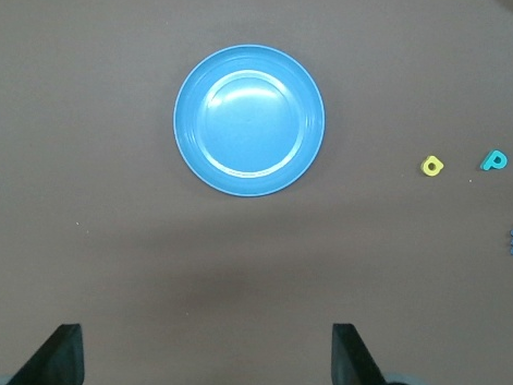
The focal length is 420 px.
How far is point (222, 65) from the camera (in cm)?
55.4
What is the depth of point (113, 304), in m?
0.604
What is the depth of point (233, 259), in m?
0.596
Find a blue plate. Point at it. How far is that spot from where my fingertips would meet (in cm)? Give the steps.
Where the fingertips would meet: at (208, 333), depth ~ 16.4 cm
Blue plate: at (249, 108), depth ~ 56.9 cm
Ahead = object depth - fingertip depth = 56.9 - 16.4 = 40.5 cm
Right of the fingertips ~ 3.0 cm
Down from the fingertips ~ -15.0 cm
Straight-line distance = sqrt(ahead**2 + right**2 + down**2) = sqrt(40.5**2 + 3.0**2 + (-15.0)**2) = 43.3 cm
